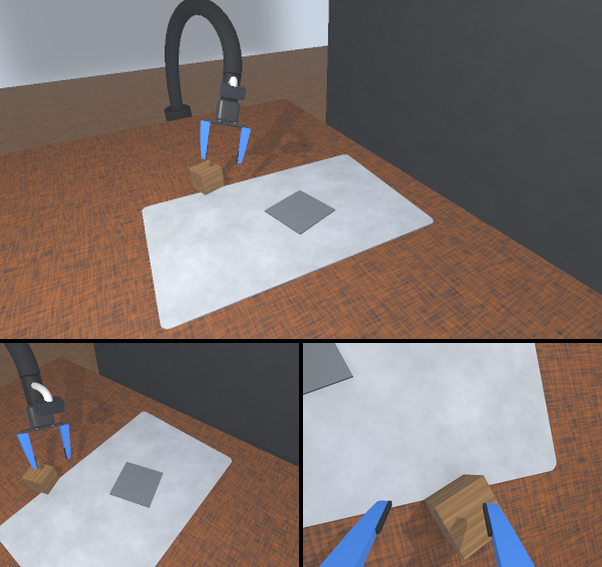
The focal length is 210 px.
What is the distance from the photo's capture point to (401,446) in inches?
8.54

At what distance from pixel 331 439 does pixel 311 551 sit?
0.342 feet

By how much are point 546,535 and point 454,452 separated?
164mm

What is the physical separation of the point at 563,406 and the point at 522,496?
143 millimetres

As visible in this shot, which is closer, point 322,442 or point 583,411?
point 322,442

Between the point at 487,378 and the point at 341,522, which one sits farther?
the point at 487,378

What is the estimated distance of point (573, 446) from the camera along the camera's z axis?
0.292m

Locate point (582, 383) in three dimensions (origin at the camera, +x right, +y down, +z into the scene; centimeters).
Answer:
(19.3, -10.7, 30.6)

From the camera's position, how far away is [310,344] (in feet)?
0.641

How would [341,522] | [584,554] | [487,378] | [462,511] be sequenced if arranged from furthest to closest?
[584,554], [487,378], [341,522], [462,511]

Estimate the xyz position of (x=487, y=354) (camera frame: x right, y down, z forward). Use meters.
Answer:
(0.043, -0.126, 0.257)

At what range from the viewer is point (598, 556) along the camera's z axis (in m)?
0.291

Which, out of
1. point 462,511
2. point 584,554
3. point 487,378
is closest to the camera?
point 462,511

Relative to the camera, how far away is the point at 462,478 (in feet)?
0.722

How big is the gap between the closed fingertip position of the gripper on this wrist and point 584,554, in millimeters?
254

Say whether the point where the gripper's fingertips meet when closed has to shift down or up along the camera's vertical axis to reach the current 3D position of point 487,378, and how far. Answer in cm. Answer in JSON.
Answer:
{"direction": "up", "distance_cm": 13.1}

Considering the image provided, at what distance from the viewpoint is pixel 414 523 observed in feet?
0.714

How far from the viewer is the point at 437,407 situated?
232 millimetres

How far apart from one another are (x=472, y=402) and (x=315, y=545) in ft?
0.712

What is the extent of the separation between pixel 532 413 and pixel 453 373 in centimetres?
11.6

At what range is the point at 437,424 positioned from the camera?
0.231 metres

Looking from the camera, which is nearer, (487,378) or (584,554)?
(487,378)

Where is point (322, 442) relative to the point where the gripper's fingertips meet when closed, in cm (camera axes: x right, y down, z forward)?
(-11.2, -4.9, 4.2)

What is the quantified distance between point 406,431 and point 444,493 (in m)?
0.078

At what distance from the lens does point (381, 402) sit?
8.43 inches

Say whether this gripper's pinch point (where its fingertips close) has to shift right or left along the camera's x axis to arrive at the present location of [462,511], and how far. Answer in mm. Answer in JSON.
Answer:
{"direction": "right", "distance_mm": 20}

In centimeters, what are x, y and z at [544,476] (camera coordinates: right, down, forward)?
(12.2, 2.9, 27.3)
